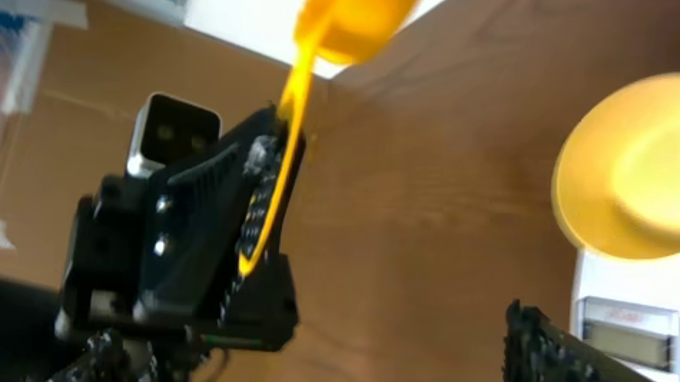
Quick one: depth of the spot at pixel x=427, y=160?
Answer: Around 651 mm.
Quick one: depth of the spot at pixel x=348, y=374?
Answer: Around 687 mm.
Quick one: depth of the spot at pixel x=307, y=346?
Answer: Around 831 mm.
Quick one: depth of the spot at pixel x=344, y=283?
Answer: Around 771 mm.
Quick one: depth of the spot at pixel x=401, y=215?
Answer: Around 675 mm.
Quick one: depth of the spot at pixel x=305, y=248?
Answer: Around 954 mm.
